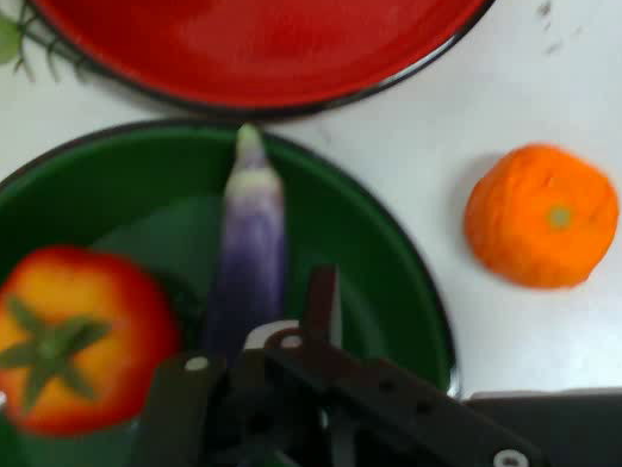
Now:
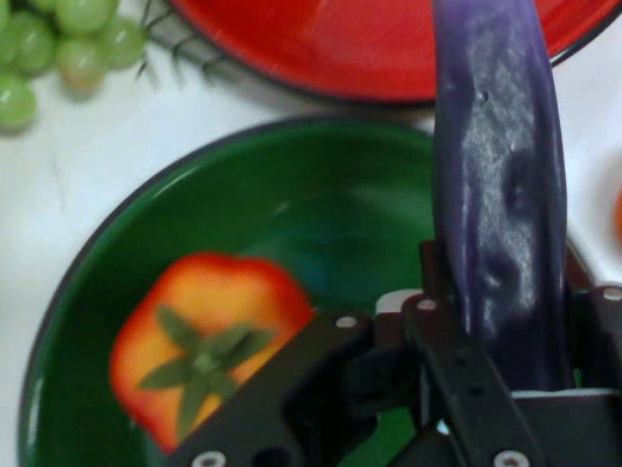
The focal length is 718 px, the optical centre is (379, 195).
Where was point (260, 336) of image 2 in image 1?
[98, 327]
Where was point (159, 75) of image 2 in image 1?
[35, 71]
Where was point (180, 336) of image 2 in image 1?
[25, 326]
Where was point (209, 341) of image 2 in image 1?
[51, 331]
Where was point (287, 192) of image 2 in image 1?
[155, 188]
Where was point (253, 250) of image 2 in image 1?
[121, 241]
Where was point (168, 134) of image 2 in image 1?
[45, 127]
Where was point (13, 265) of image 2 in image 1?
out of view
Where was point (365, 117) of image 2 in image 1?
[226, 121]
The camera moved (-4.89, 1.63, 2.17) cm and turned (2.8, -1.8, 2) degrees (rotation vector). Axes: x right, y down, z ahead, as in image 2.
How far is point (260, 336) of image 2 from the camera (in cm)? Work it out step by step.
Match in image 1: (98, 327)
Lens distortion: small
Without the rotation = (98, 327) rotated by (-2.8, 1.8, -2) degrees = (126, 371)
Shift in x = 126 - 260 = -134 px
Pixels from centre = 126 - 379 = -253 px
Depth = (focal length * move right - pixels from centre * move ahead) / shift = (718 * (-4.89) - (-253) * 2.17) / (-134) = (-3511.02 - (-549.01)) / (-134) = -2962.01 / (-134) = 22.1 cm
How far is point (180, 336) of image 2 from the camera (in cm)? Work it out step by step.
Match in image 1: (25, 326)
Lens distortion: small
Without the rotation = (25, 326) rotated by (-2.8, 1.8, -2) degrees = (54, 372)
Shift in x = 54 - 180 = -126 px
Pixels from centre = 54 - 379 = -325 px
Depth = (focal length * move right - pixels from centre * move ahead) / shift = (718 * (-4.89) - (-325) * 2.17) / (-126) = (-3511.02 - (-705.25)) / (-126) = -2805.77 / (-126) = 22.3 cm
